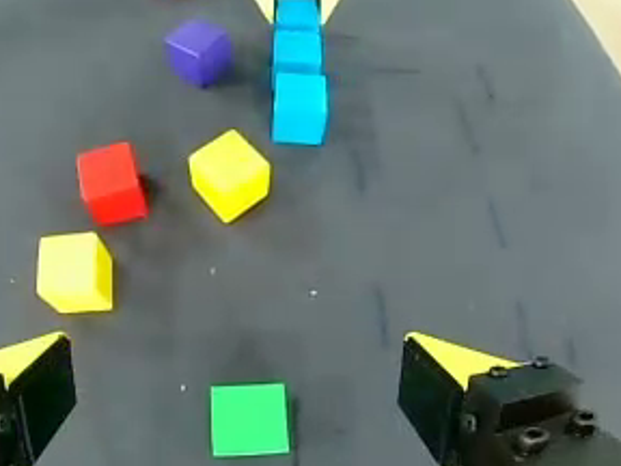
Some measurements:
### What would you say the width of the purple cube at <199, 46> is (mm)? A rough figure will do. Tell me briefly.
Probably around 42 mm.

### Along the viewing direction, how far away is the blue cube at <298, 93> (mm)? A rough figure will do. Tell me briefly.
Somewhere near 258 mm.

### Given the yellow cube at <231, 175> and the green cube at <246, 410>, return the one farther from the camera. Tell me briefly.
The yellow cube, I'd say.

